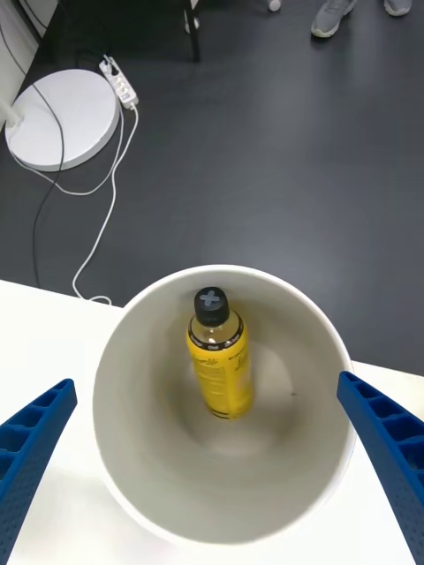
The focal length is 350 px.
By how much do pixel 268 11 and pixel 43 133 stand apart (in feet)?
4.026

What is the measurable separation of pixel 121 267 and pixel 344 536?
1.123m

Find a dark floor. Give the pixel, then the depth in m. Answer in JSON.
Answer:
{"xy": [265, 133], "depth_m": 1.440}

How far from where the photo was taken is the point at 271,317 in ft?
1.166

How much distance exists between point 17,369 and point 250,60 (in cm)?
164.7

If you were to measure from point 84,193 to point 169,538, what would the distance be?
4.809 ft

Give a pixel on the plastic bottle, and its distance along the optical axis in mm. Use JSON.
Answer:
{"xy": [220, 364], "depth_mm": 335}

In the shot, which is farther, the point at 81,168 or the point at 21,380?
the point at 81,168

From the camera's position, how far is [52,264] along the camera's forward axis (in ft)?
4.596

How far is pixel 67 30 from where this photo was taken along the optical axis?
1854 mm

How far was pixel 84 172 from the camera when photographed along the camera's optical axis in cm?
152.7

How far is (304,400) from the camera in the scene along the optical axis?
1.276 ft

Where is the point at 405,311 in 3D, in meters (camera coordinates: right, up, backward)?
(0.643, -0.085, -1.129)

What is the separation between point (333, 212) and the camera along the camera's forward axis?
50.36 inches

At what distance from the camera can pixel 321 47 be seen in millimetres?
1545

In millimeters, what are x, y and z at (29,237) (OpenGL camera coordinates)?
(-759, 201, -1462)

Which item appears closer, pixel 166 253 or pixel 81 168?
pixel 166 253

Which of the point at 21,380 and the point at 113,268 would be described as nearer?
the point at 21,380

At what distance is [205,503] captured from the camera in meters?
0.294

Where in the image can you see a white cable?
[101, 232]
